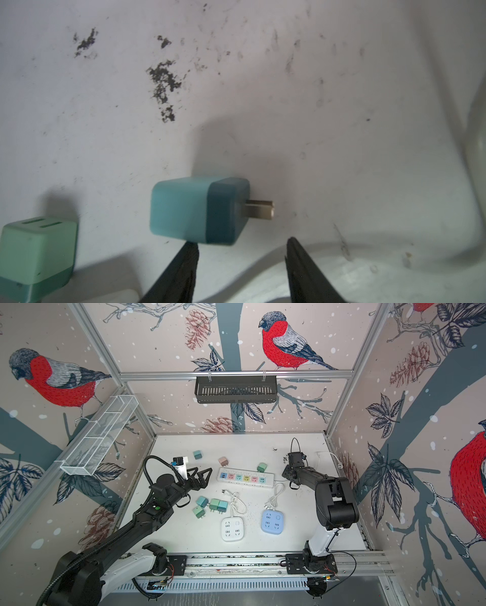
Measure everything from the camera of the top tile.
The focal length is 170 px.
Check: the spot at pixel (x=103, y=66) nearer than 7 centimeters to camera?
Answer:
no
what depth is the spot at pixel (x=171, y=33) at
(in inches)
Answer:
5.4 inches
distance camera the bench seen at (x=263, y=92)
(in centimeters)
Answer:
11.8 centimeters
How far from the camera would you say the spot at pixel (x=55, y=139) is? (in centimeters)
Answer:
15.3 centimeters
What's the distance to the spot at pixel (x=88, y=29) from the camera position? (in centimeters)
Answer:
15.4 centimeters
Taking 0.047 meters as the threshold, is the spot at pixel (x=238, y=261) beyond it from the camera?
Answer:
yes
